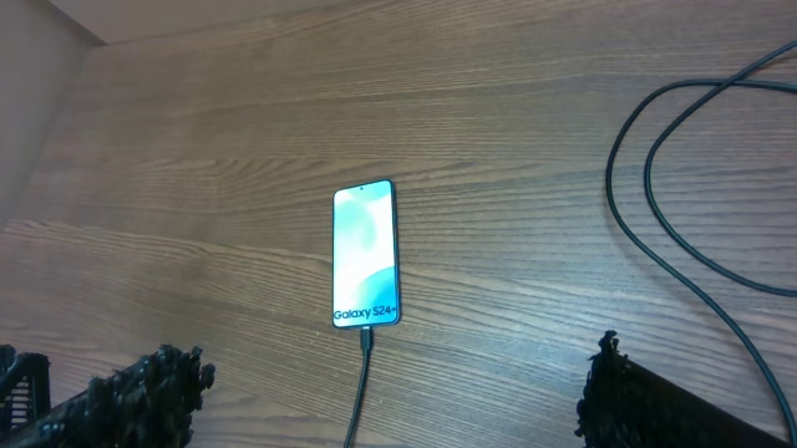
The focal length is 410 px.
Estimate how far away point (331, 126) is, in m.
0.52
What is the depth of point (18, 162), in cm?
76.2
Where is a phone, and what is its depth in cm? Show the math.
Position in the image: (366, 294)
Endpoints: (366, 184), (366, 325)
Size in pixels = 325 − 184 = 141 px
True size ≈ 15.5 cm
Distance = focal length × true size / size in pixels = 410 × 15.5 / 141 = 45.1 cm
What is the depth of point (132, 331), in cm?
53.6
